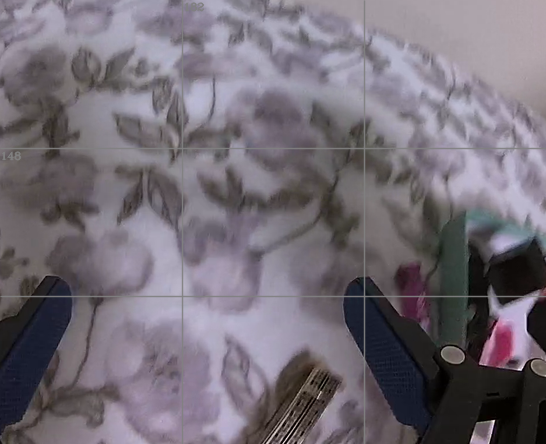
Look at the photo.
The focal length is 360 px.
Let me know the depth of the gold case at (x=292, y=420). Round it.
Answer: Estimated at 18 cm.
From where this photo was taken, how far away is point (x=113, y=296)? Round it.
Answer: Estimated at 19 cm.
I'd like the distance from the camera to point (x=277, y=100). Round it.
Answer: It's 27 cm away.
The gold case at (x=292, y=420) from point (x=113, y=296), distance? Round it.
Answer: About 13 cm, straight-line.
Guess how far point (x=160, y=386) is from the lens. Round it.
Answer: 18 cm or so.
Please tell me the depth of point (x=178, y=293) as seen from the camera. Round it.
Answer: 20 cm from the camera.
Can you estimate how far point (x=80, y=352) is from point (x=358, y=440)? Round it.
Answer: Straight line: 18 cm.
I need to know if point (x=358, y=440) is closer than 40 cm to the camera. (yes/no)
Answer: Yes
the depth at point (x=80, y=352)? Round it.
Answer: Roughly 18 cm.
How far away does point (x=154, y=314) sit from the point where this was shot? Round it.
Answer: Estimated at 20 cm.
